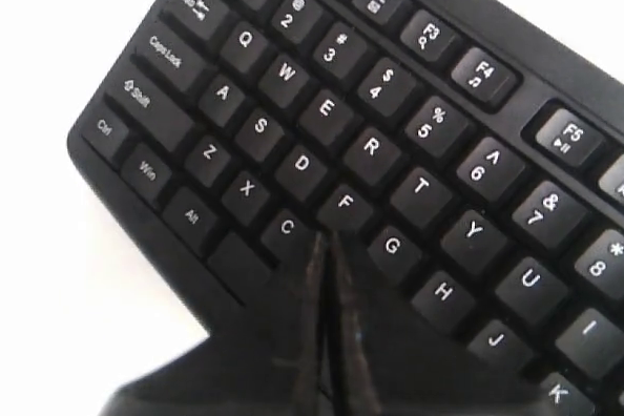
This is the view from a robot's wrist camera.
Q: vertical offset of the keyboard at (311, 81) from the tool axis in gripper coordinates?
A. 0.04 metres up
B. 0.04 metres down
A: A
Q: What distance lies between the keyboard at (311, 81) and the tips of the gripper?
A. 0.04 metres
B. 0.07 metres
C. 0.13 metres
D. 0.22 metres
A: B
